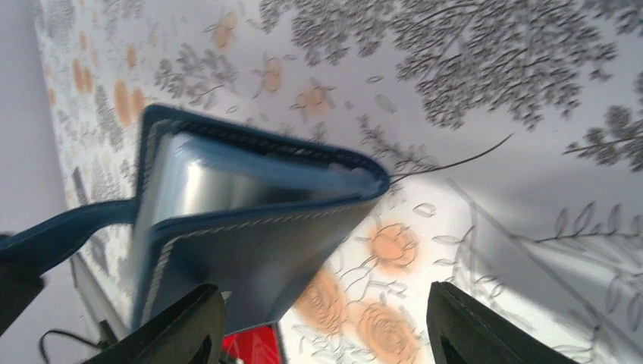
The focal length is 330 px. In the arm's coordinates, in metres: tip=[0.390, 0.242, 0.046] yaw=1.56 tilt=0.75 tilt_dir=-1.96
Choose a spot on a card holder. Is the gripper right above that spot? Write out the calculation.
Card holder: at (258, 235)
Going straight down, the gripper lands at: (396, 259)
Offset right in the image ≈ -0.015 m
Offset up in the image ≈ 0.021 m
Image right, in the arm's axes = (cos(yaw), sin(yaw)) = (cos(1.56), sin(1.56)) = (0.011, 1.000)
Image up, in the arm's axes = (-sin(yaw), cos(yaw)) = (-1.000, 0.011)
Move = offset right * image right + offset up * image up = -0.015 * (0.011, 1.000) + 0.021 * (-1.000, 0.011) = (-0.021, -0.015) m
Goal = tip + move = (0.390, 0.242) + (-0.021, -0.015) = (0.369, 0.227) m
Length of the move = sqrt((-0.021)^2 + (-0.015)^2) = 0.026 m
Lined up (within 0.02 m)? 0.026 >= 0.02, so no
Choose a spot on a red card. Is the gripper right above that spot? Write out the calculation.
Red card: at (250, 347)
Going straight down, the gripper lands at: (396, 259)
Offset right in the image ≈ -0.106 m
Offset up in the image ≈ -0.091 m
Image right, in the arm's axes = (cos(yaw), sin(yaw)) = (cos(1.56), sin(1.56)) = (0.011, 1.000)
Image up, in the arm's axes = (-sin(yaw), cos(yaw)) = (-1.000, 0.011)
Move = offset right * image right + offset up * image up = -0.106 * (0.011, 1.000) + (-0.091) * (-1.000, 0.011) = (0.090, -0.107) m
Goal = tip + move = (0.390, 0.242) + (0.090, -0.107) = (0.480, 0.135) m
Length of the move = sqrt(0.090^2 + (-0.107)^2) = 0.140 m
Lined up (within 0.02 m)? 0.140 >= 0.02, so no
